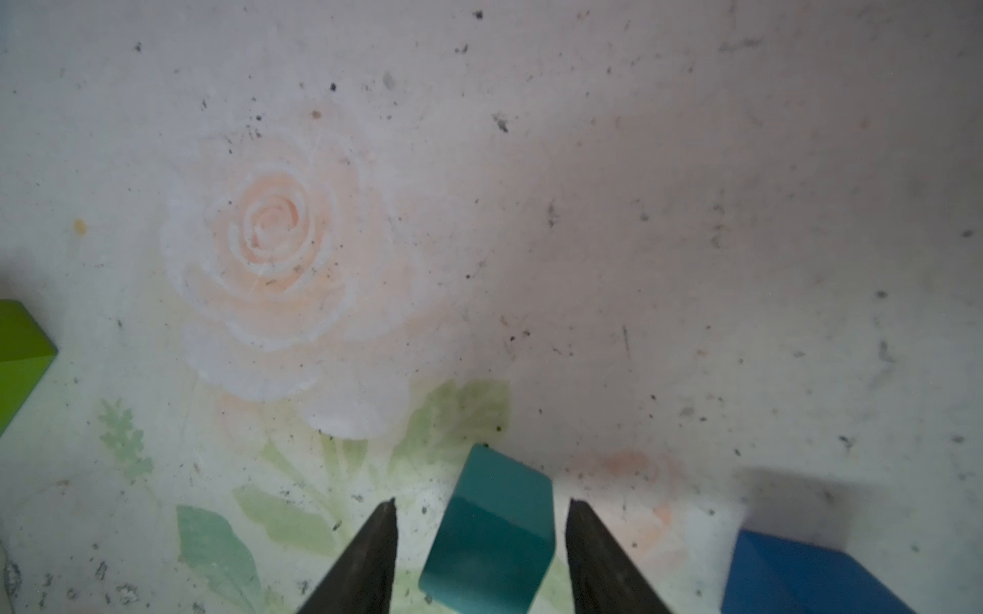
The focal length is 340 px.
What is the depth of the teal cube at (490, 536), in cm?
8.5
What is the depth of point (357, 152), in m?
0.115
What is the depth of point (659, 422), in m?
0.108
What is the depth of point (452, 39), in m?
0.107
